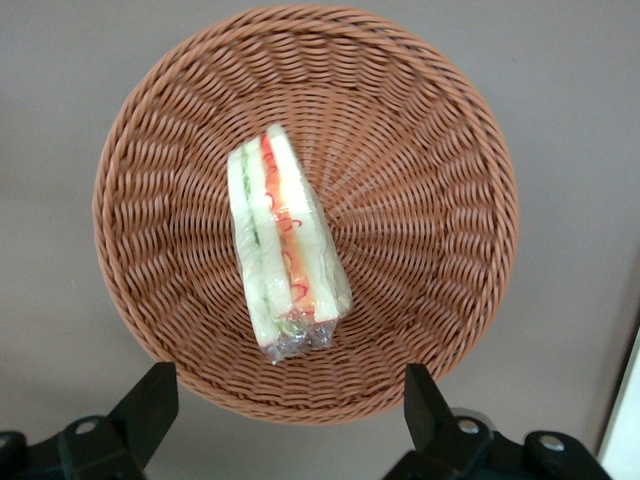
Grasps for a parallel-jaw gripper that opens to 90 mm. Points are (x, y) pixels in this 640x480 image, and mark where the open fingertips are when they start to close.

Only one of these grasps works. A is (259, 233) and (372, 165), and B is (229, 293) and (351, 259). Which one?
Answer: B

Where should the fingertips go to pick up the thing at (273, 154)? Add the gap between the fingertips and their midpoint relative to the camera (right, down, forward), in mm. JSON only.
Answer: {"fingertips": [[232, 311], [350, 237]], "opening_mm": 83, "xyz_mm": [-19, 18, 226]}

